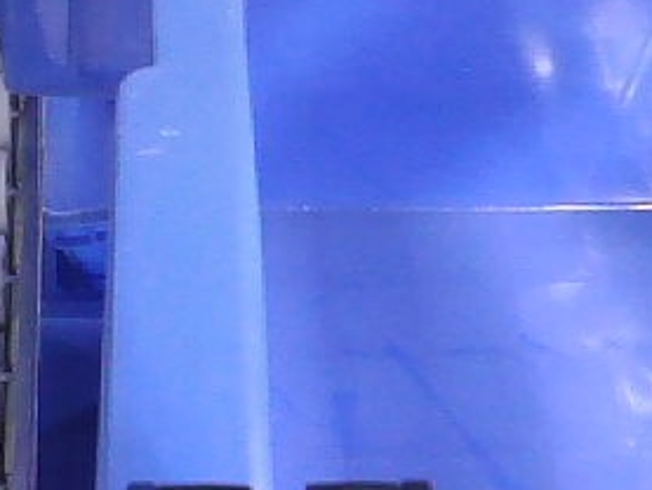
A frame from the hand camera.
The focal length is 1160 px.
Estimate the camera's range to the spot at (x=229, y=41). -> approx. 20.2 cm
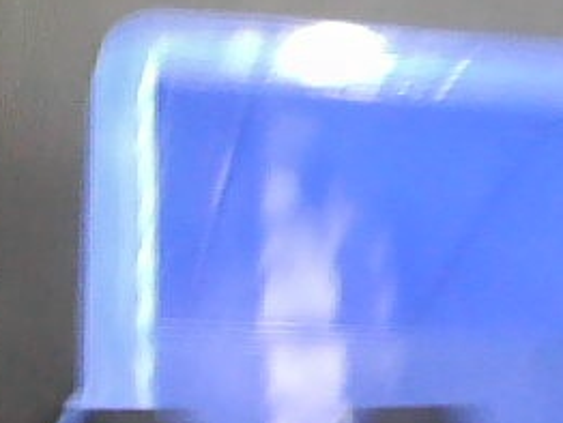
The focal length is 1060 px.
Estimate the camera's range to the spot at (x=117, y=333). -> approx. 24.4 cm
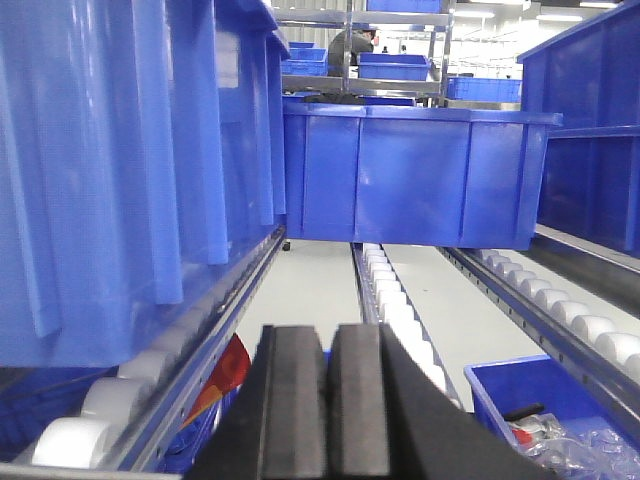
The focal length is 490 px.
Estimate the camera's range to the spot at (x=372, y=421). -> approx. 8.1 cm
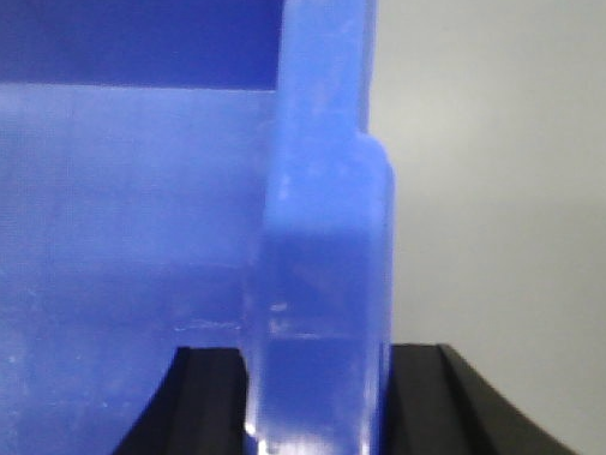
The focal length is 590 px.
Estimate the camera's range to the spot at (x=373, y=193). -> approx. 9.6 cm
